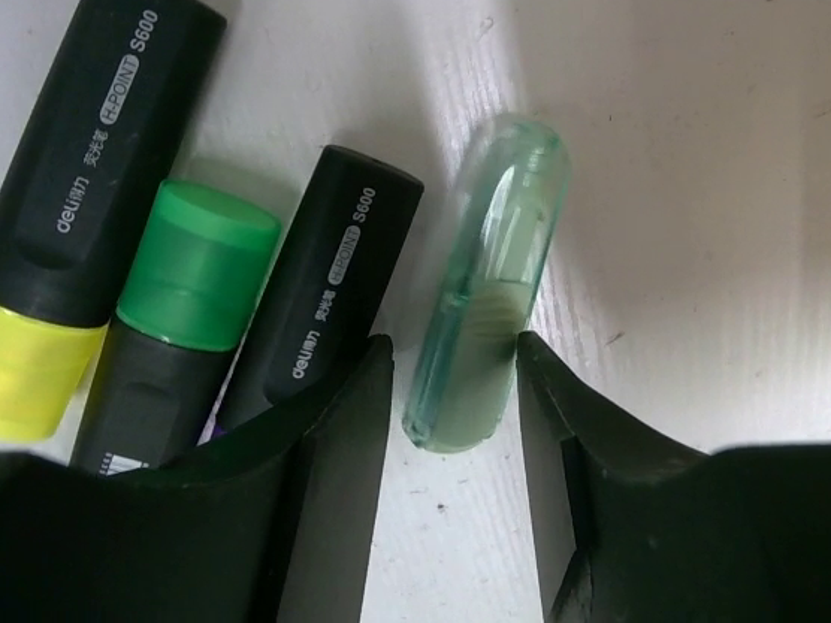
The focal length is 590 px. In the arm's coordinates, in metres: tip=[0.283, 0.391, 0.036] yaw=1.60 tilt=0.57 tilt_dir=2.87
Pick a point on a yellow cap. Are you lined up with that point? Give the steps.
Yellow cap: pixel (42, 357)
Going straight down, the gripper lands at: (454, 345)
Gap right in the image ≈ -0.089 m
Gap up in the image ≈ 0.010 m (measured parallel to the ground, though from here the point appears below the landing spot)
Image right, in the arm's axes = (cos(yaw), sin(yaw)) = (cos(1.60), sin(1.60)) = (-0.029, 1.000)
Image up, in the arm's axes = (-sin(yaw), cos(yaw)) = (-1.000, -0.029)
Move = gap right × image right + gap up × image up = -0.089 × (-0.029, 1.000) + 0.010 × (-1.000, -0.029) = (-0.007, -0.089) m
New position = tip + move = (0.283, 0.391) + (-0.007, -0.089) = (0.276, 0.302) m
Length of the move = √((-0.007)² + (-0.089)²) = 0.089 m
Lined up (within 0.02 m)? 0.089 ≥ 0.02, so no
